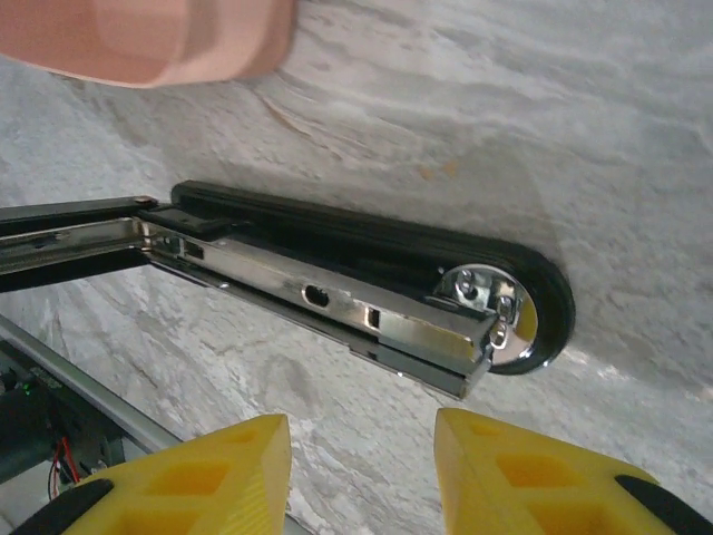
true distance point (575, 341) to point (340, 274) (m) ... 0.064
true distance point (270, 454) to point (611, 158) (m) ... 0.096
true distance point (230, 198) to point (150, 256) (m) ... 0.039
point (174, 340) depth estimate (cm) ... 22.6
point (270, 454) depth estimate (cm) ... 7.6
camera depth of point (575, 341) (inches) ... 4.4
